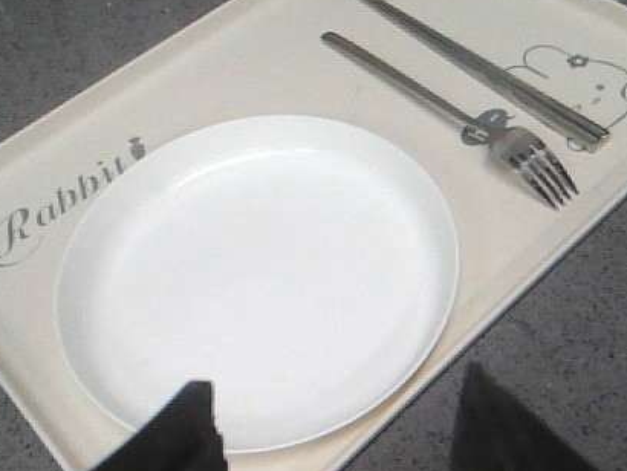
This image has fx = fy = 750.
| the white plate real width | 18.3cm. |
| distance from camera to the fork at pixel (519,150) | 37.0cm. |
